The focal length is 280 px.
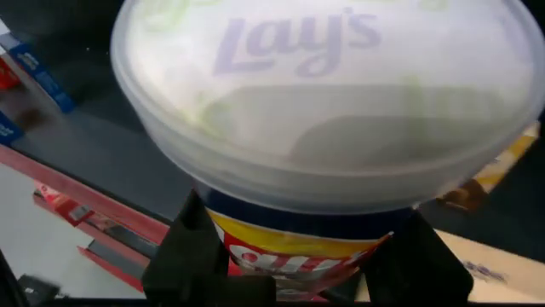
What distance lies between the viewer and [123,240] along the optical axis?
76.9cm

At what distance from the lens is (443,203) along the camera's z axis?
13.24 inches

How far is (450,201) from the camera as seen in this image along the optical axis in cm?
33.2

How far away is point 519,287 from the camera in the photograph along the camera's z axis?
13.5 cm
